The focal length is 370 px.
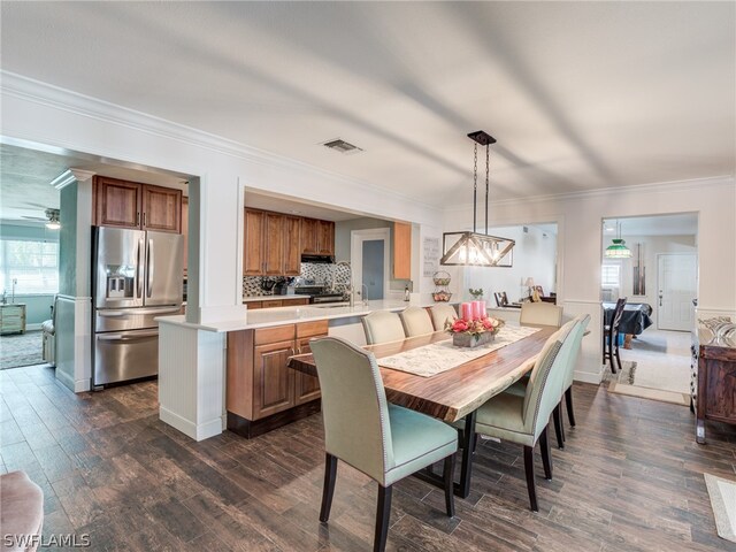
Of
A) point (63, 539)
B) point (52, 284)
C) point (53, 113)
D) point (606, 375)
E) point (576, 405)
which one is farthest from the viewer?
point (52, 284)

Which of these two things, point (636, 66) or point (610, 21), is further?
point (636, 66)

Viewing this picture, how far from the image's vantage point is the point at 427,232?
5.43 m

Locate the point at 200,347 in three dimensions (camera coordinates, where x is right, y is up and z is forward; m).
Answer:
(-1.30, -0.56, 2.91)

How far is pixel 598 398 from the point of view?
399cm

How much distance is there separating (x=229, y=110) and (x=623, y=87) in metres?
2.35

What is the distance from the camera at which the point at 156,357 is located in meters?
4.57

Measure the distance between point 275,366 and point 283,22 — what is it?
2.40 m

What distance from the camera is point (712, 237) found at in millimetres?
3914

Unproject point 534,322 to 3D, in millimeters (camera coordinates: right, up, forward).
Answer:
(1877, -526, 4230)

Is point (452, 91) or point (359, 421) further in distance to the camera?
point (452, 91)

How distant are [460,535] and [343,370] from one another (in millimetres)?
1045

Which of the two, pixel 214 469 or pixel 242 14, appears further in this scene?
pixel 214 469

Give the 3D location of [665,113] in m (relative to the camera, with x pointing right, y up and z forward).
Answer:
(1.89, 1.03, 2.38)

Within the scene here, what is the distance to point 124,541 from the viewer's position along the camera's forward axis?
1815 millimetres

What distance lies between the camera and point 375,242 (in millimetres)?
6445

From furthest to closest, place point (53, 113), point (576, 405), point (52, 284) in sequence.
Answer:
point (52, 284) > point (576, 405) > point (53, 113)

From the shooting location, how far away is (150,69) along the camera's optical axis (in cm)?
195

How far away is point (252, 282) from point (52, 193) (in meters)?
2.94

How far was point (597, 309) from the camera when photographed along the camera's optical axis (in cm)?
455

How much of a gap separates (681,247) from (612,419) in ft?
25.5

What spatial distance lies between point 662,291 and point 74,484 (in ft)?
36.8

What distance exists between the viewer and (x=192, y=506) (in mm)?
2078
